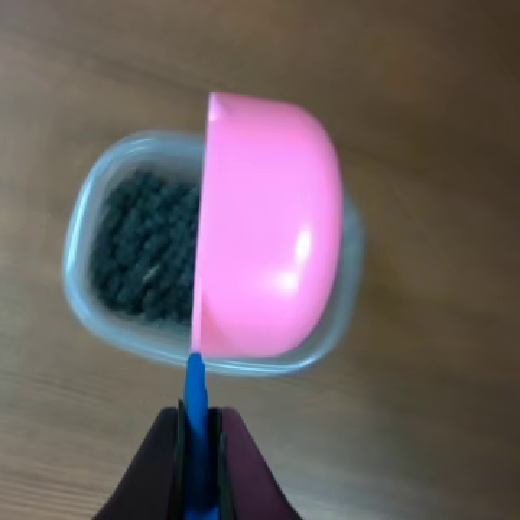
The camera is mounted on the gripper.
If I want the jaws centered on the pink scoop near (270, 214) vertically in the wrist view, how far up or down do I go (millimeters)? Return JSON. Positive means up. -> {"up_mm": 39}
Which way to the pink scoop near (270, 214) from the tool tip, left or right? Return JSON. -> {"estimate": "right"}
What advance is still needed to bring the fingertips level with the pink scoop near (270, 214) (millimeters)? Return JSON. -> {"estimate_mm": 21}
